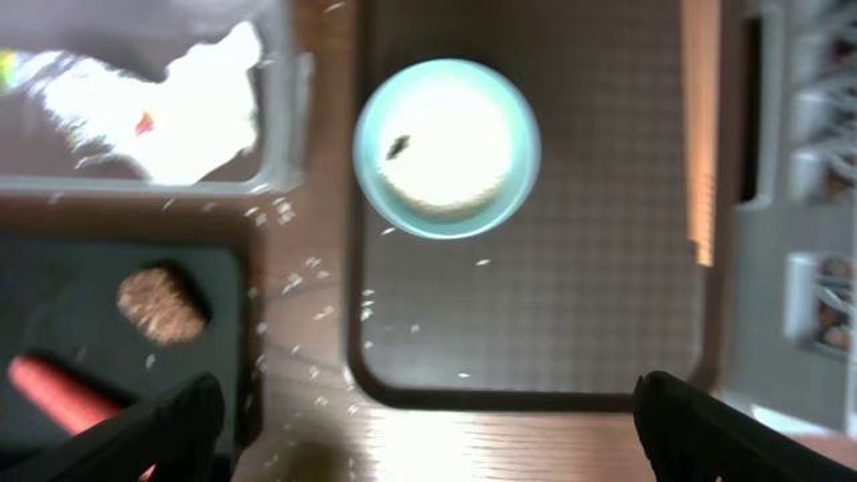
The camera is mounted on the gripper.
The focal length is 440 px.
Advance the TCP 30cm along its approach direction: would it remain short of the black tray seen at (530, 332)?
no
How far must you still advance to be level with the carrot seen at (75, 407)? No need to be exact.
~0.16m
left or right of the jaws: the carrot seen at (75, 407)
left
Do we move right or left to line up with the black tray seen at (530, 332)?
right
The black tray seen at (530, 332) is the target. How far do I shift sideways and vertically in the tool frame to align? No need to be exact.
0.08m right; 0.14m down
